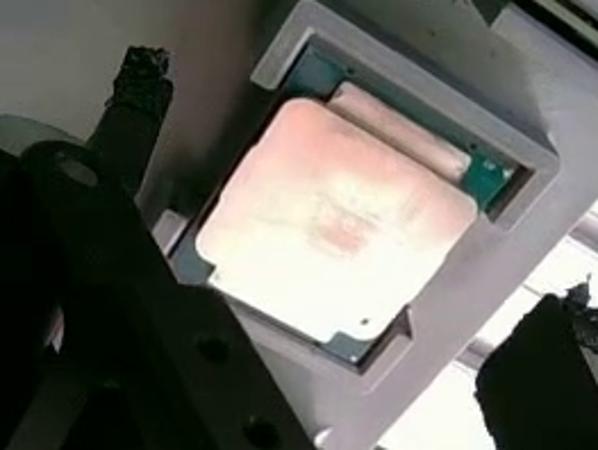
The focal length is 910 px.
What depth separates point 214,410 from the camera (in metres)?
0.078

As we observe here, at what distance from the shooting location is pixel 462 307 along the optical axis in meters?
0.195

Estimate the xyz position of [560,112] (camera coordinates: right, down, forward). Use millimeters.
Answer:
(50, -21, 173)

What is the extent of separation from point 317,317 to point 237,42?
55 mm

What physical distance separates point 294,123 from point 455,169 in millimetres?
31

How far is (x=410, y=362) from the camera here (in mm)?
202

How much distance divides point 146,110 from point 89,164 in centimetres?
2.2

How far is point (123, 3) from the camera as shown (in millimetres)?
164

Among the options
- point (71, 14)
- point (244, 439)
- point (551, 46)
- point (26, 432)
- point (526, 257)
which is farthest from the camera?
point (526, 257)

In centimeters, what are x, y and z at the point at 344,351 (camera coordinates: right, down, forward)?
(0.9, 2.6, 18.7)

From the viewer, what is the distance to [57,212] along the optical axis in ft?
0.326

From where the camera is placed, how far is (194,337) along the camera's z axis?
0.087m

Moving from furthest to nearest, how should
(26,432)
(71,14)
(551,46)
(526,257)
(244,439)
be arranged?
1. (526,257)
2. (71,14)
3. (551,46)
4. (26,432)
5. (244,439)

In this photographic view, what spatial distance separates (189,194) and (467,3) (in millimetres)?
63

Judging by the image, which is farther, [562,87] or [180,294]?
[562,87]

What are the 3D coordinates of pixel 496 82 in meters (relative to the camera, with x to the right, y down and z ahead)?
(0.037, -0.026, 0.171)

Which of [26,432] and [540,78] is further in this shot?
[540,78]

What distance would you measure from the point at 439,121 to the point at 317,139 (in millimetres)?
23

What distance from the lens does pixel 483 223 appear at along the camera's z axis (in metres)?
0.184

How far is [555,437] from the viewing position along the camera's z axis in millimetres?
130

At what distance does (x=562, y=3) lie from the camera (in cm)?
14.1

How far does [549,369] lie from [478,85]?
0.190ft

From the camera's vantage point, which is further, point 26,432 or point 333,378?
point 333,378
